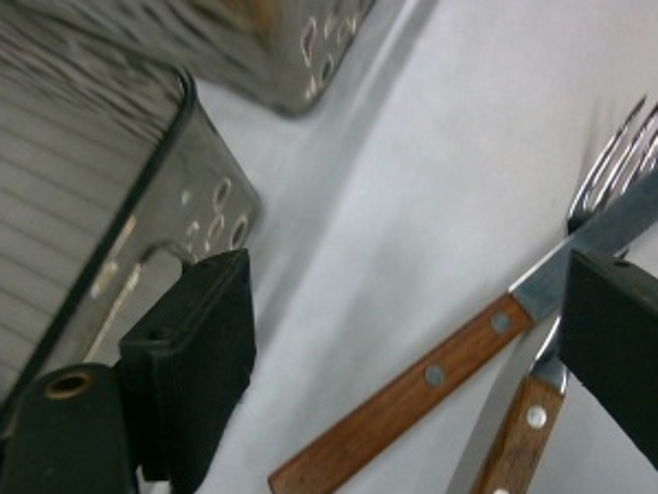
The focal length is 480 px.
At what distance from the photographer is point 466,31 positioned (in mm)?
186

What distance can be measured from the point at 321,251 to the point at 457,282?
0.049m

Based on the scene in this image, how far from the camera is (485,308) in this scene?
15.4 centimetres

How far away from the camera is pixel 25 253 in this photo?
178mm

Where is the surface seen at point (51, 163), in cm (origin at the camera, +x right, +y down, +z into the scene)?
(-10.3, -3.1, 18.6)

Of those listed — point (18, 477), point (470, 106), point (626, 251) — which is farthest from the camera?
point (470, 106)

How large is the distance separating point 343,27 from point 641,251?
0.437 ft

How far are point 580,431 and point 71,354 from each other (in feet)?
0.486

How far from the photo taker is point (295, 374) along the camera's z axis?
0.532ft

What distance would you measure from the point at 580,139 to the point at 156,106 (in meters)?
0.146

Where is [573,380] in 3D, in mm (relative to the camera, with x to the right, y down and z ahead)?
(82, 45, 154)

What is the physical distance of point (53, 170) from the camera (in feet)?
0.606

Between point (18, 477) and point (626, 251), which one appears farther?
point (626, 251)

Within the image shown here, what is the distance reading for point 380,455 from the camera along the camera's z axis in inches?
6.06

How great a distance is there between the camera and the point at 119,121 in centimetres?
17.5

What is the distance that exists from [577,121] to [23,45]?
18.3 cm

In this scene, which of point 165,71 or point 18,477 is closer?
point 18,477

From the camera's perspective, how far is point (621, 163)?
16.8 cm

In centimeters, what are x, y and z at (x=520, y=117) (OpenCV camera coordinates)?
(7.3, -4.9, 17.6)

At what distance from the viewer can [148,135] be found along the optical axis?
177 mm

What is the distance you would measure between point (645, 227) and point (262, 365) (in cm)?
13.9

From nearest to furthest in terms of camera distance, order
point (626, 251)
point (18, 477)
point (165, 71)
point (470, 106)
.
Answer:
point (18, 477) → point (165, 71) → point (626, 251) → point (470, 106)
